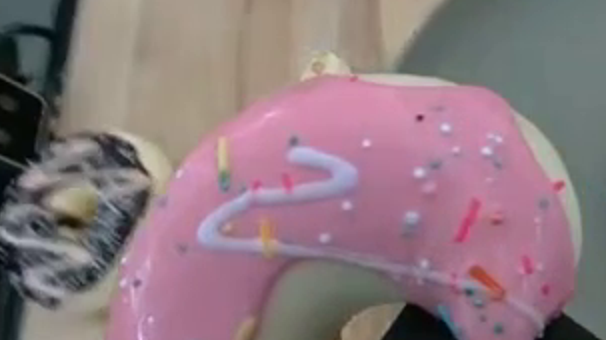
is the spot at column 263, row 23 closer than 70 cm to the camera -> Yes.
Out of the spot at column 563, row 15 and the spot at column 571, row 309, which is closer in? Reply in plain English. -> The spot at column 571, row 309.
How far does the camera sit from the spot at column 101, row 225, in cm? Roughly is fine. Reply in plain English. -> I'd say 28 cm.
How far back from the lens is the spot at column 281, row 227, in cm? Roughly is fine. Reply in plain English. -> It's 9 cm away.
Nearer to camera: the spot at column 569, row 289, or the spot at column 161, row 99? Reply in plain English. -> The closer one is the spot at column 569, row 289.
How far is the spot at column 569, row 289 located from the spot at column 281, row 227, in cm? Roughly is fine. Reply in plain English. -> My estimate is 4 cm.
